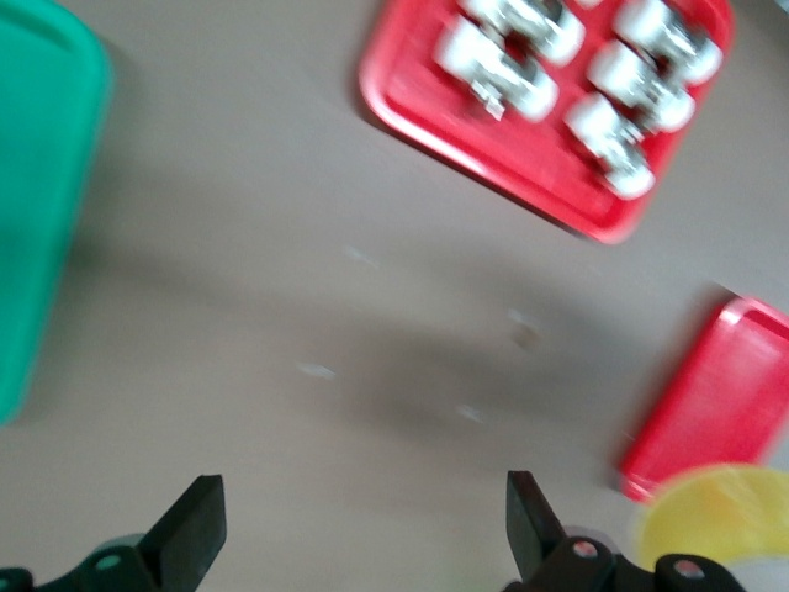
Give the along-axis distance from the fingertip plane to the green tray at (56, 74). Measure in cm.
19.8 centimetres ahead.

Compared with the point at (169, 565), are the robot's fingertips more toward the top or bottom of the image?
The robot's fingertips are closer to the top edge than the point at (169, 565).

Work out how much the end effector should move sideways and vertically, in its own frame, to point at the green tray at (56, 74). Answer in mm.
It's 238 millimetres to the left and 210 millimetres up.

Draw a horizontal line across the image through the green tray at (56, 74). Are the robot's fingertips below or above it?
In the image, the robot's fingertips are below the green tray at (56, 74).

